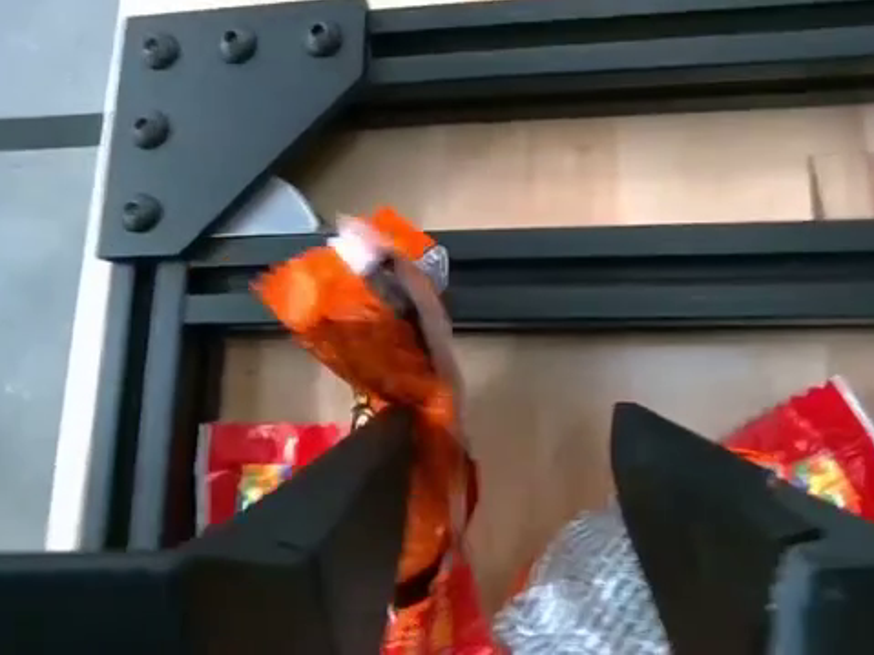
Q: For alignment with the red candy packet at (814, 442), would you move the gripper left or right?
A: Right.
